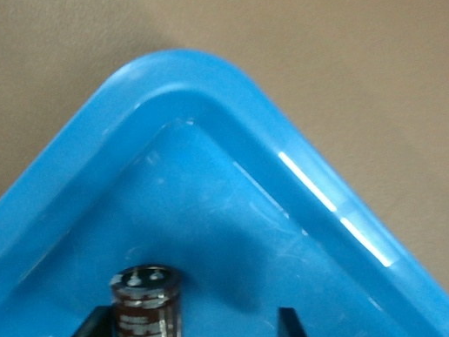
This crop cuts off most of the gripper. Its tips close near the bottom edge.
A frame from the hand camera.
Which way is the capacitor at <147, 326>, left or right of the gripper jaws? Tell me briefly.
Left for the capacitor at <147, 326>.
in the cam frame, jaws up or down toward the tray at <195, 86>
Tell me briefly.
Looks like up.
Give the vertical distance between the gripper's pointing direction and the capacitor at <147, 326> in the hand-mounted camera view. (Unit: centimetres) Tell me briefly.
About 2 centimetres up.
